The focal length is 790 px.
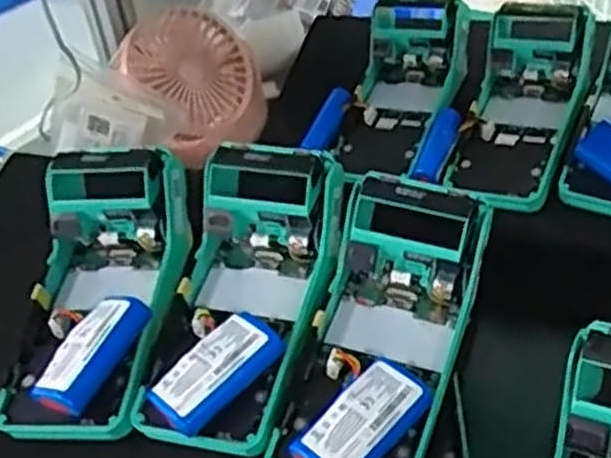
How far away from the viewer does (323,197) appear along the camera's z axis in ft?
1.47

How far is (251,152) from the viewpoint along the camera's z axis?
1.505ft

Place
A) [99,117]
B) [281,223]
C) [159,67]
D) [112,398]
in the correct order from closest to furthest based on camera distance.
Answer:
[112,398]
[281,223]
[99,117]
[159,67]

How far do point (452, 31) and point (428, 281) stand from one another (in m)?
0.29

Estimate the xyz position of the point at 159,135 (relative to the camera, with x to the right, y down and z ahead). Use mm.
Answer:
(-113, -73, 635)

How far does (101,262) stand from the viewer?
498mm

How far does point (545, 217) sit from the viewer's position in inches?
21.69

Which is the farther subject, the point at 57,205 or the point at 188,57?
the point at 188,57

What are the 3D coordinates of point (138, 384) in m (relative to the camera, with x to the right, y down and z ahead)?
(-0.088, 0.082, 0.424)

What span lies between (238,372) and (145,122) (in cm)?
30.8

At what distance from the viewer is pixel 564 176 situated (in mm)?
547

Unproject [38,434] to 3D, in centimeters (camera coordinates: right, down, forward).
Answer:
(-14.0, 10.8, 42.4)

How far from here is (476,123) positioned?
60.2 cm

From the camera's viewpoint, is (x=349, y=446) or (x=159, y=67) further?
(x=159, y=67)

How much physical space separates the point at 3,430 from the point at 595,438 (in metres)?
0.30

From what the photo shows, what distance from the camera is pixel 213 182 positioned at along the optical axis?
1.519ft

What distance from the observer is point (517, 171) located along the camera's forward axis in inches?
22.47

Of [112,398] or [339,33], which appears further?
[339,33]

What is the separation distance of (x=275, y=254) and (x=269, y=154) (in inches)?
2.37

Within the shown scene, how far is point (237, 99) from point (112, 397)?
0.38 m

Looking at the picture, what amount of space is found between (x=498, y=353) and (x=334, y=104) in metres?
0.24

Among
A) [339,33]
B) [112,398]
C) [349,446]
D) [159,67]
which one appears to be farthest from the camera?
[339,33]

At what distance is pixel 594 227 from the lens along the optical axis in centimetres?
54.8
